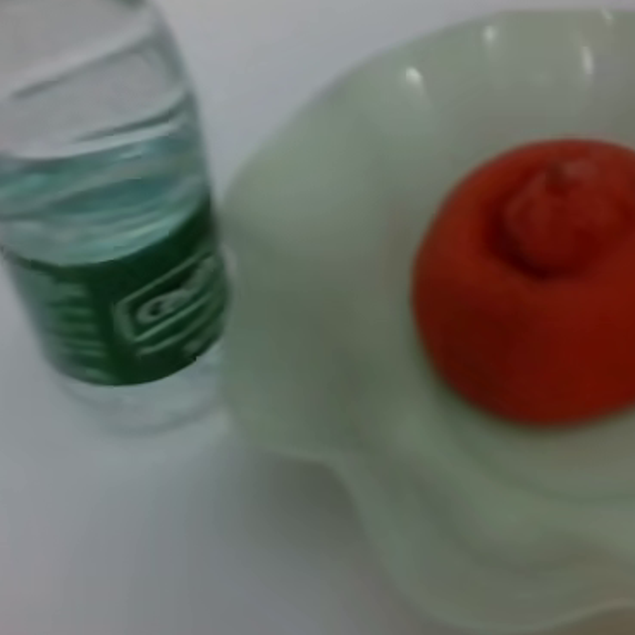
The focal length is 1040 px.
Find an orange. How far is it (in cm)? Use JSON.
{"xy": [561, 281], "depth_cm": 27.8}
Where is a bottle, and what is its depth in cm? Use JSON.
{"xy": [95, 193], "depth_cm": 24.0}
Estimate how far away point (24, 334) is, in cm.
34.5
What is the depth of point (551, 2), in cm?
43.6
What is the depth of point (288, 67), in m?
0.421
